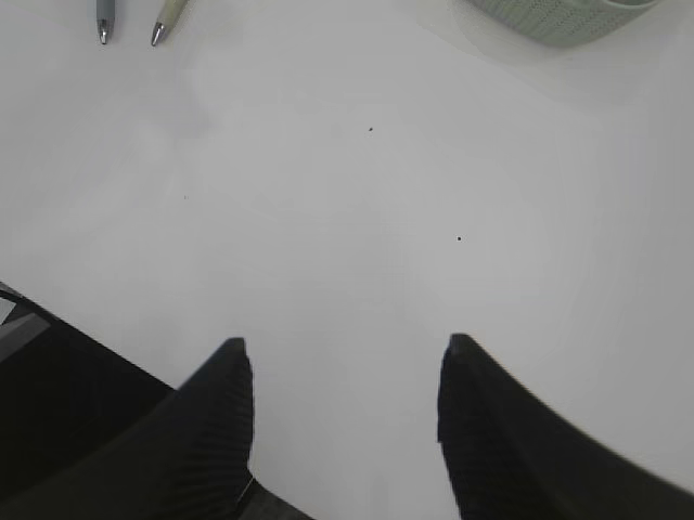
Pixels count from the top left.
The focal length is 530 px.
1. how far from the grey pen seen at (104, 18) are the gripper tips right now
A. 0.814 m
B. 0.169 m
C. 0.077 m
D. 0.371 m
D. 0.371 m
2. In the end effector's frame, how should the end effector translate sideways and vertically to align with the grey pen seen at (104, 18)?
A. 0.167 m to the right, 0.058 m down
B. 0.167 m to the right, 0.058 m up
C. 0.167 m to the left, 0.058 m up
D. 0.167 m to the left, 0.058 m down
C. 0.167 m to the left, 0.058 m up
